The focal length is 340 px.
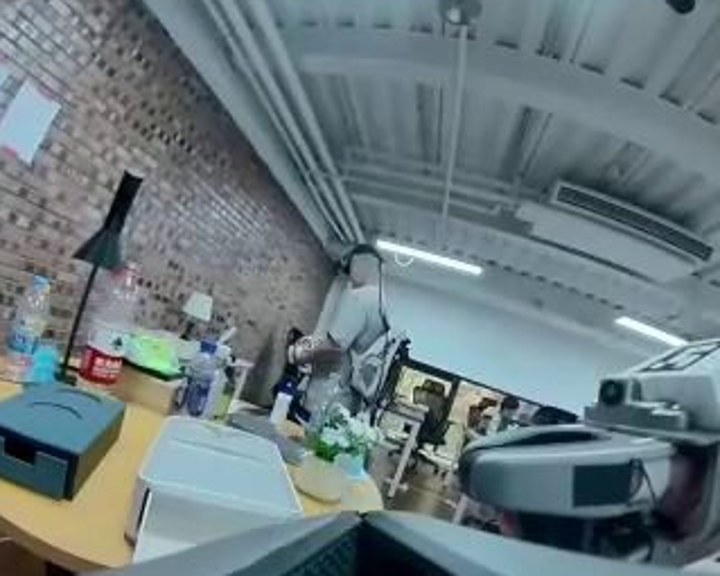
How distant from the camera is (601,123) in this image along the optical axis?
153.8 centimetres

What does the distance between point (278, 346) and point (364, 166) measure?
2341 millimetres

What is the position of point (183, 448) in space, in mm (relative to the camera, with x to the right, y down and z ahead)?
(-246, 218, 404)

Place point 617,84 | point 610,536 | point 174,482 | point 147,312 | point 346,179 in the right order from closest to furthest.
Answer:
point 610,536, point 174,482, point 617,84, point 147,312, point 346,179

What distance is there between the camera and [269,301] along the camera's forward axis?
3543 millimetres

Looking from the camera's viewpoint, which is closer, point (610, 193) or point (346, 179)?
point (610, 193)

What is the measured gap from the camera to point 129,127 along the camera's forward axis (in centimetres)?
157.0

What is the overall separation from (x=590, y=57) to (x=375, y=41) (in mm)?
1203

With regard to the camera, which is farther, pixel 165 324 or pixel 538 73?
pixel 165 324

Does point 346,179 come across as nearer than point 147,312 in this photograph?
No

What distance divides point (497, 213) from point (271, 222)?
203.9 centimetres

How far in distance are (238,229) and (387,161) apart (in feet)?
4.675

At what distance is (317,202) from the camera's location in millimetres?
3648

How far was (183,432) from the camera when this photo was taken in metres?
0.456

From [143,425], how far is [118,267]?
35.7 cm

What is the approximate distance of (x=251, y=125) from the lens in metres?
2.451

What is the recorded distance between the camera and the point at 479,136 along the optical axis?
94.36 inches

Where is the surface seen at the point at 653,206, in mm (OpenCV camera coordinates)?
(2246, -690, 2162)

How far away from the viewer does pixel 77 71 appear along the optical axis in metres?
1.191

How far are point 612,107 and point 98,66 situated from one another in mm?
2544

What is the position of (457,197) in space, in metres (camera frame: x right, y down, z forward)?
(0.834, -0.790, 2.882)

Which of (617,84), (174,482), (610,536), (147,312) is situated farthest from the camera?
(147,312)

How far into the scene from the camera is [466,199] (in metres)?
2.863
